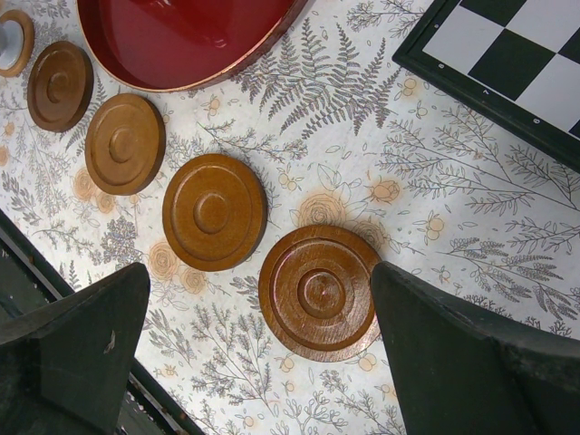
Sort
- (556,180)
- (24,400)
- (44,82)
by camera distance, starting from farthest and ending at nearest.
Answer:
1. (44,82)
2. (556,180)
3. (24,400)

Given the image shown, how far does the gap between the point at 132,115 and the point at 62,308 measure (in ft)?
1.17

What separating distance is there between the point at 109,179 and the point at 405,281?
381mm

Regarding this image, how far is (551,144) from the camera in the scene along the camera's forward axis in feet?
0.83

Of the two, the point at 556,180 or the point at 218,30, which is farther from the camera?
the point at 218,30

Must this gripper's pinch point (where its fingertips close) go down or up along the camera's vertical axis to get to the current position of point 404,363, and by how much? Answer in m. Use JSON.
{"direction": "down", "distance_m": 0.023}

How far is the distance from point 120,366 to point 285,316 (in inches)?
8.77

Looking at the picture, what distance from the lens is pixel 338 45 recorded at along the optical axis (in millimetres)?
331

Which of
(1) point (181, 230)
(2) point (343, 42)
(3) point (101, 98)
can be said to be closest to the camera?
(2) point (343, 42)

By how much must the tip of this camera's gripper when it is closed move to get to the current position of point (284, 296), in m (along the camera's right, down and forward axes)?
(0.006, 0.047, 0.181)

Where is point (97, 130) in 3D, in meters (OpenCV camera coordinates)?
(-0.215, -0.098, 0.423)

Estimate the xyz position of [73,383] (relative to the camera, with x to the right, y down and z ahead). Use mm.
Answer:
(-50, 39, 86)

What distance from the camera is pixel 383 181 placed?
0.31 meters

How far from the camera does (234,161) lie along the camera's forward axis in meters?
0.35

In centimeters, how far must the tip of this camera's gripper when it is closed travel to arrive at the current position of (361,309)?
17.7

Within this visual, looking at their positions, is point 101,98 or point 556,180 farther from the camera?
point 101,98

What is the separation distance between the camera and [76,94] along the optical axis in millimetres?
439

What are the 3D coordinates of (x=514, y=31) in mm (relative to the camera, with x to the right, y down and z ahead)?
(144, -120, 263)

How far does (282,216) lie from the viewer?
34.4 centimetres

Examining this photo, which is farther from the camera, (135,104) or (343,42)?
(135,104)

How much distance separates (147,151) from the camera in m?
0.40

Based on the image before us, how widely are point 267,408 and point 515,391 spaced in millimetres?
313

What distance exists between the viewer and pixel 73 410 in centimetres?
8.6

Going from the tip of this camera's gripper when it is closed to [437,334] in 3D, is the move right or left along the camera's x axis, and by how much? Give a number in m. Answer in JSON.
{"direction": "right", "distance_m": 0.047}

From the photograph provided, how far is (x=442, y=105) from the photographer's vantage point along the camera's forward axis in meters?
0.30

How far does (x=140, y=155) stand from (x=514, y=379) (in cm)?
39.6

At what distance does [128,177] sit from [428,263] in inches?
11.96
